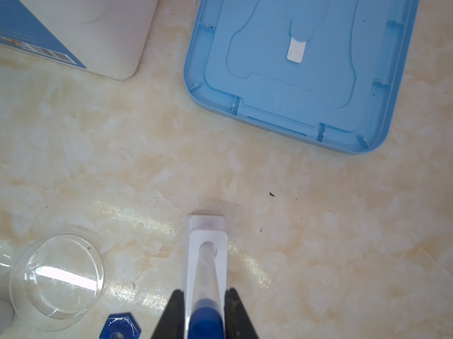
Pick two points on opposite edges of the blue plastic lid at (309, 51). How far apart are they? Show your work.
Actual size ≈ 24.9 cm
Edge pixels: (194, 26), (402, 72)
Size in the image = √((402 − 194)² + (72 − 26)²) = 213 px
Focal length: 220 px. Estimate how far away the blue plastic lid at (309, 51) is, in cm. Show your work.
Depth = focal length × actual size ÷ size in the image = 220 × 24.9 ÷ 213 = 25.7 cm
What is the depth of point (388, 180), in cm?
26.1
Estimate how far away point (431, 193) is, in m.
0.26
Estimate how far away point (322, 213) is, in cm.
25.6
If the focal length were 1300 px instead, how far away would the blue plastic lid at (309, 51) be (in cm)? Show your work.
Depth = focal length × actual size ÷ size in the image = 1300 × 24.9 ÷ 213 = 152.0 cm
